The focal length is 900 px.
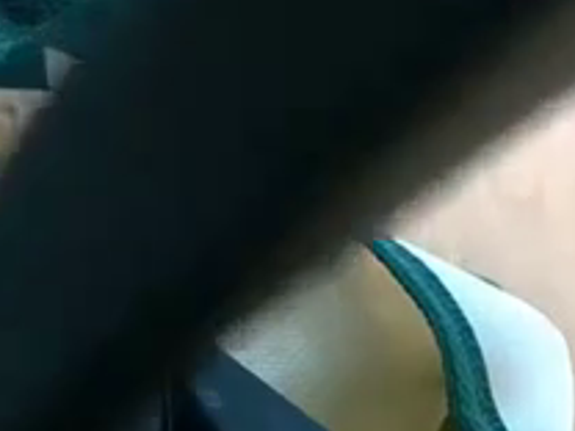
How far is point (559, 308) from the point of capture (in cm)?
23.5

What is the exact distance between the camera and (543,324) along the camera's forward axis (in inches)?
9.20

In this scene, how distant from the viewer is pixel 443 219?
0.826 ft

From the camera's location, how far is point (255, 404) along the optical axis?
85 mm

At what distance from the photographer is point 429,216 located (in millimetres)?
253

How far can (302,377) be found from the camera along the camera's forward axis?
22.7 cm

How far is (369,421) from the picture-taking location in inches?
8.57

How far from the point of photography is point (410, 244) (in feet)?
0.824
